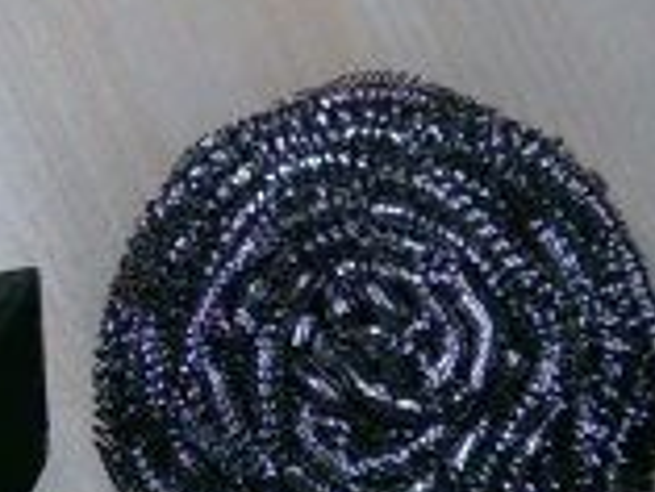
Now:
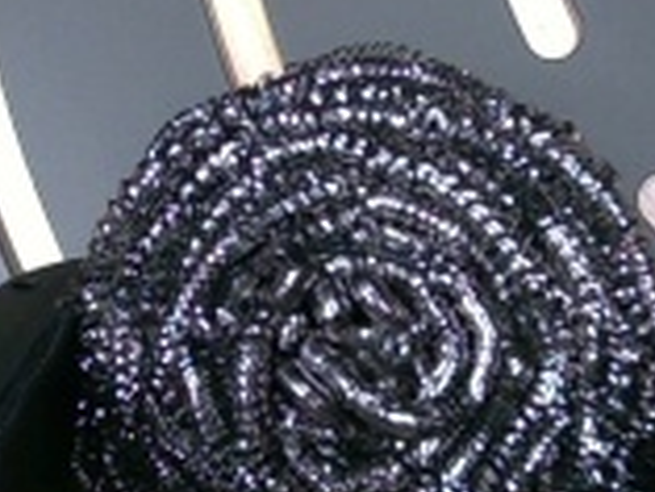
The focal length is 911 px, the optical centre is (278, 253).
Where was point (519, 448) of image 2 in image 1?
moved
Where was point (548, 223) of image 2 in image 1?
moved
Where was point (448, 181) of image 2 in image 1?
moved
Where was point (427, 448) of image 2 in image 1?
moved
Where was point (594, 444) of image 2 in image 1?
moved
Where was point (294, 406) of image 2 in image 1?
moved
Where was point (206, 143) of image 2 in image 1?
moved
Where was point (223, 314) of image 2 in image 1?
moved
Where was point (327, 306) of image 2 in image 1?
moved
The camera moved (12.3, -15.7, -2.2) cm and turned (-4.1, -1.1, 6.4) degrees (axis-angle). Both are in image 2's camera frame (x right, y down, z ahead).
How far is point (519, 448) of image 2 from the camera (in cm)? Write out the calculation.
Same point in image 1: it moved, so can't triangulate
Estimated depth ≈ 7.8 cm
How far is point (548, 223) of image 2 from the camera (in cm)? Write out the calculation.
Same point in image 1: it moved, so can't triangulate
Estimated depth ≈ 7.8 cm
